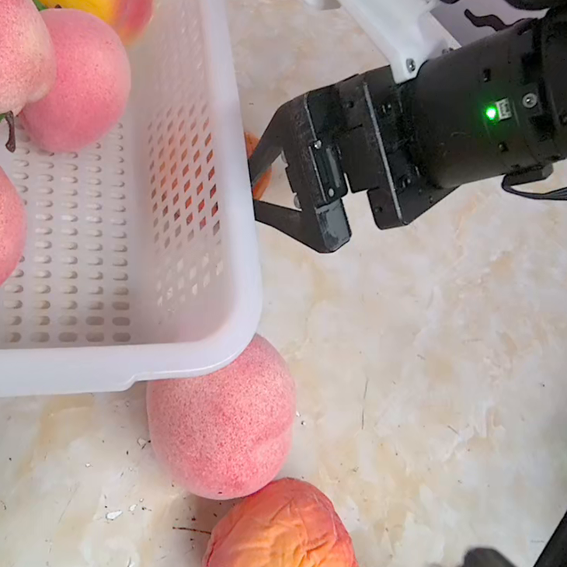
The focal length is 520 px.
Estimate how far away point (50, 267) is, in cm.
32.2
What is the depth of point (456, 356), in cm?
39.2
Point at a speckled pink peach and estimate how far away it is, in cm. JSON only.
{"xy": [216, 417], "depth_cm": 24.0}
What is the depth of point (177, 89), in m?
0.328
